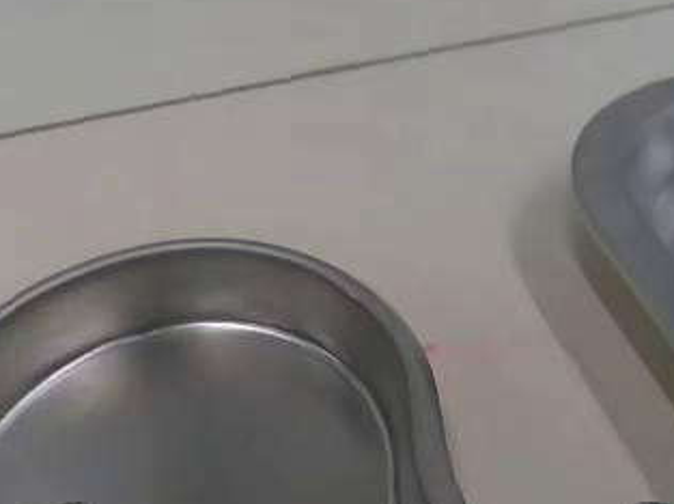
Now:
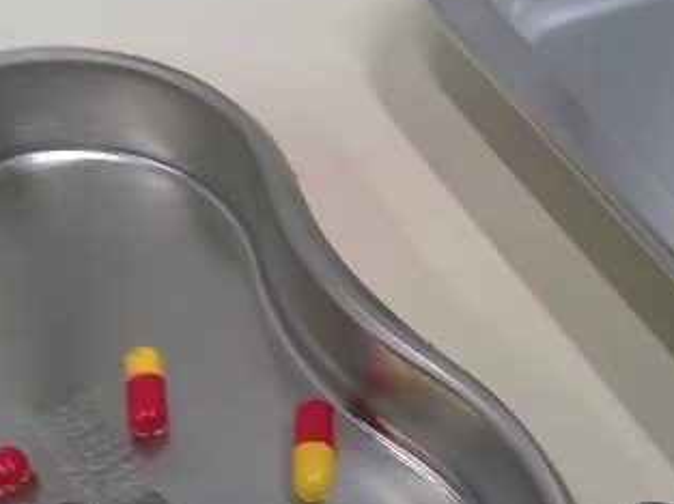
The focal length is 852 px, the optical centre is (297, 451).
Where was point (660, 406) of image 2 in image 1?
out of view
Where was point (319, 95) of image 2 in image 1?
[461, 277]
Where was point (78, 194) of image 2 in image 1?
[226, 364]
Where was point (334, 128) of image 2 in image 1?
[472, 312]
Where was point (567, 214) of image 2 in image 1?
out of view
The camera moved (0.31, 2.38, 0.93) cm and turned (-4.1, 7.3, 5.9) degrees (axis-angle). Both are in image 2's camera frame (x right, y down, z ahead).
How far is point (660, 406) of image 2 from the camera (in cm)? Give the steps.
Same point in image 1: out of view, so can't triangulate
Depth ≈ 15.5 cm
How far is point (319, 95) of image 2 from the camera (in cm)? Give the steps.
Same point in image 1: (461, 277)
Lens distortion: small
Corrected for the turn = (461, 277) rotated by (4.1, -7.3, -5.9) degrees = (331, 205)
Disparity in y = 205 - 95 = 110 px
Pixels from centre = 205 - 451 = -246 px
Depth = (focal length * move down - pixels from centre * move ahead) / disparity = (852 * 2.38 - (-246) * 0.93) / 110 = (2027.76 - (-228.78)) / 110 = 2256.54 / 110 = 20.5 cm
